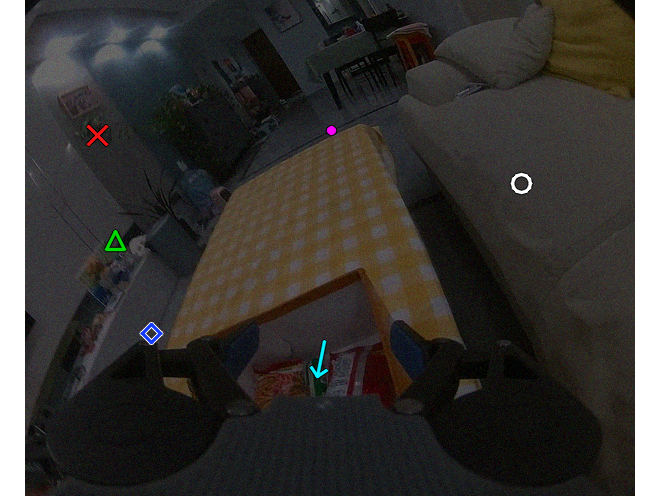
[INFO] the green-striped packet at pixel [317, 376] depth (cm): 31
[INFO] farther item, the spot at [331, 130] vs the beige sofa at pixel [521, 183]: spot at [331, 130]
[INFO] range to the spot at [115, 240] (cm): 165
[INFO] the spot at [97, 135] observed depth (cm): 163
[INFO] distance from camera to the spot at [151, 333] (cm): 146
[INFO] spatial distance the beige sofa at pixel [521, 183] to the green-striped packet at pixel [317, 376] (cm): 45
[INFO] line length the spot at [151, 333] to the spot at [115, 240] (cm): 77
